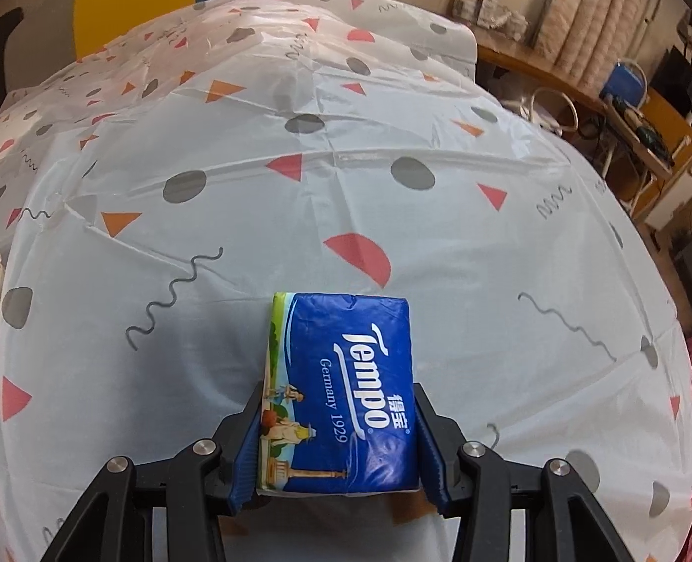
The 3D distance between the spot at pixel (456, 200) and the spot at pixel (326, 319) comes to 5.2 in.
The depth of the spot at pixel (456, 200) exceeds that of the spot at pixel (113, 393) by 3.3 in.
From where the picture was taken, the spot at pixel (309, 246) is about 6.1 in away.
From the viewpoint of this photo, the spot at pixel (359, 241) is 6.3 in away.
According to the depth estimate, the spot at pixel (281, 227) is 6.3 in from the camera.
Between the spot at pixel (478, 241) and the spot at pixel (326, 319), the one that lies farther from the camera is the spot at pixel (478, 241).
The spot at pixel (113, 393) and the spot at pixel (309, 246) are 4.9 in apart.
